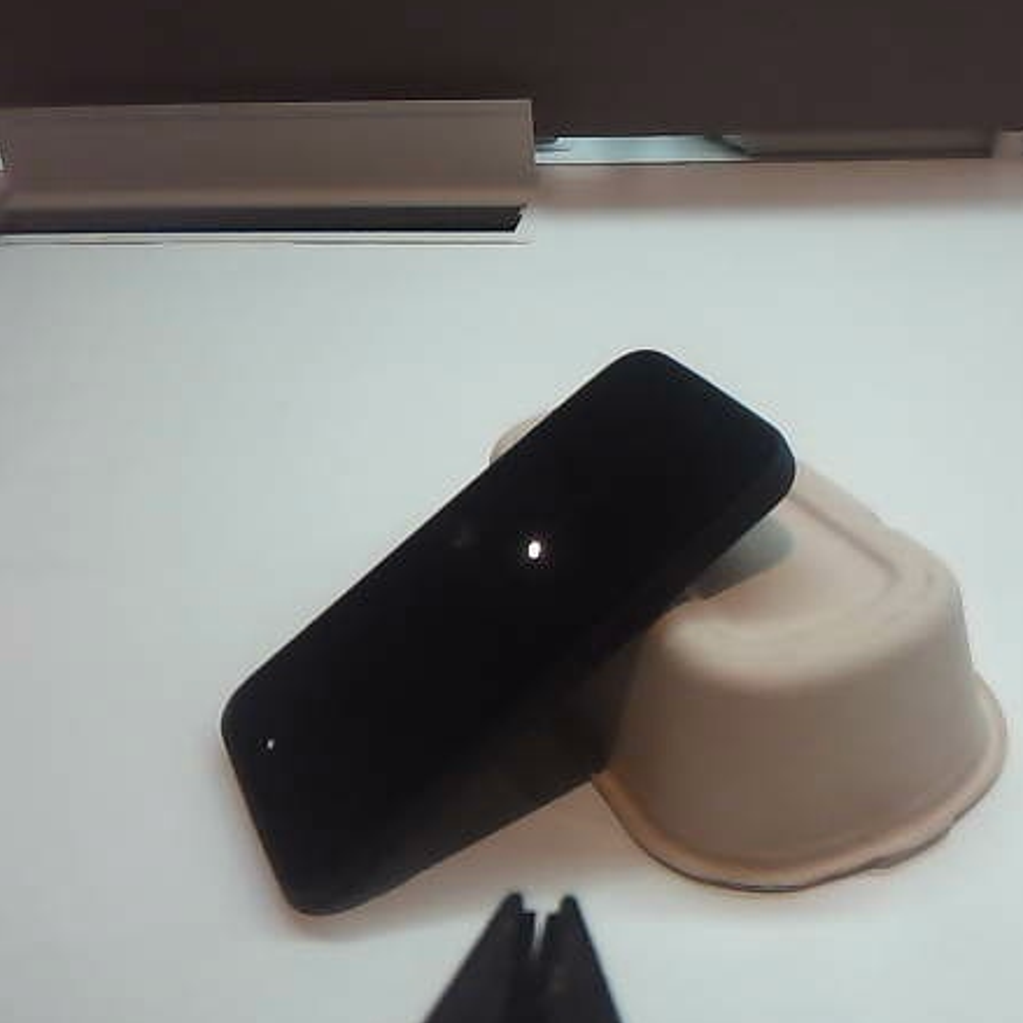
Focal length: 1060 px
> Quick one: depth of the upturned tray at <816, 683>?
24cm
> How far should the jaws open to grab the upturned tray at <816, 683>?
10cm
